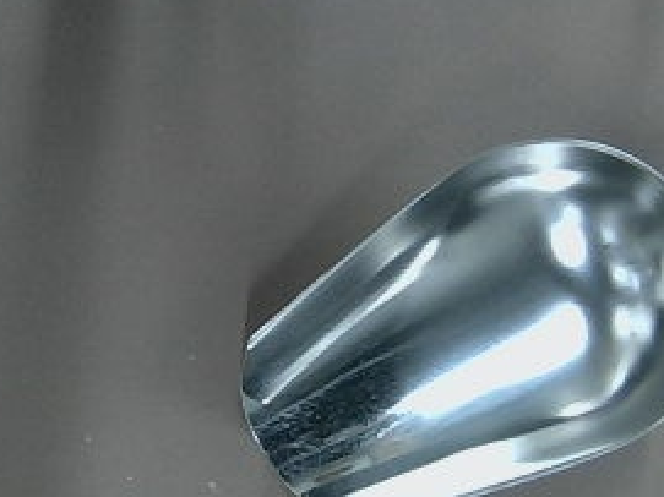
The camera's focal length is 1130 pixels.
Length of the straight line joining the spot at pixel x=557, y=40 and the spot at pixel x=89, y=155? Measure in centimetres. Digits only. 16.1
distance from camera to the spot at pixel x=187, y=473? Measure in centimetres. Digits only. 36.7
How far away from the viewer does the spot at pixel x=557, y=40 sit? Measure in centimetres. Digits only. 39.6
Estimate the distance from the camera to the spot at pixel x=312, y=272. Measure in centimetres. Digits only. 37.9
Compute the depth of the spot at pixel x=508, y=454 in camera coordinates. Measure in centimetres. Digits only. 35.9
